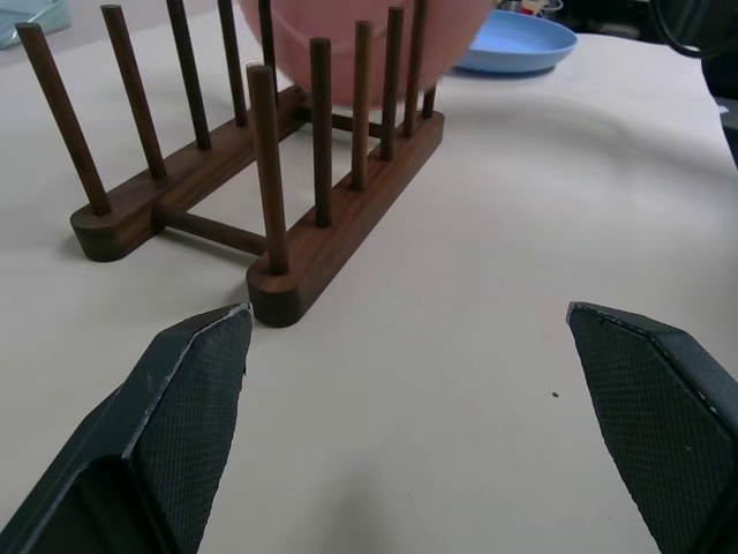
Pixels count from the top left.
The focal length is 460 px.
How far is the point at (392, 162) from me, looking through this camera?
I'd say 266 millimetres.
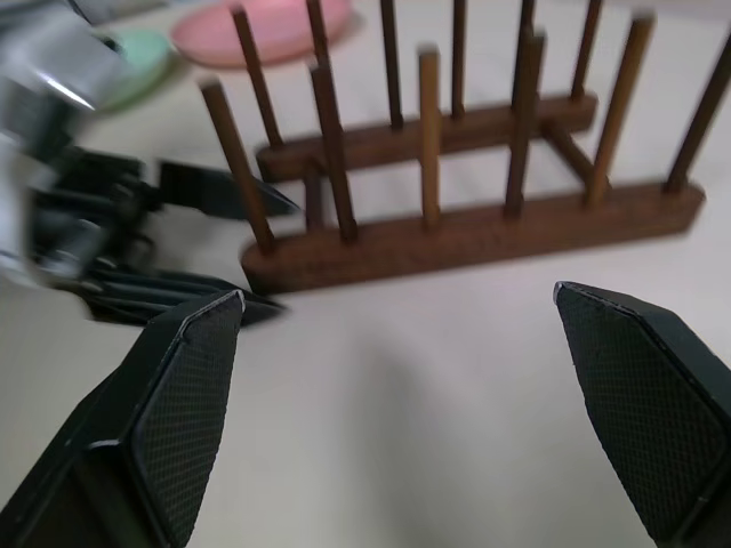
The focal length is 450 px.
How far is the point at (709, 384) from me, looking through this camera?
I'd say 60 millimetres.
